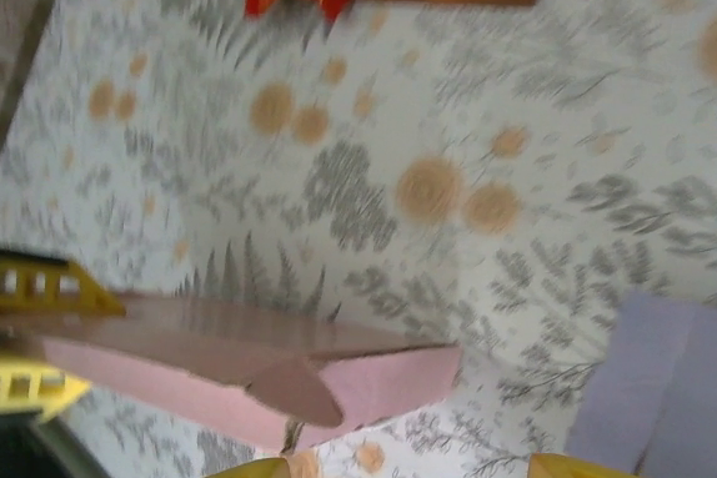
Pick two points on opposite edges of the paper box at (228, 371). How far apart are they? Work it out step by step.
Physical size ≈ 17.0 cm
Edges: (12, 333), (418, 406)
Size in the image = √((418 − 12)² + (406 − 333)²) = 413 px
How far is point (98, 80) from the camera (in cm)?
45.9
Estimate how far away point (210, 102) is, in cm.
38.5
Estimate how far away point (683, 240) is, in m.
0.228
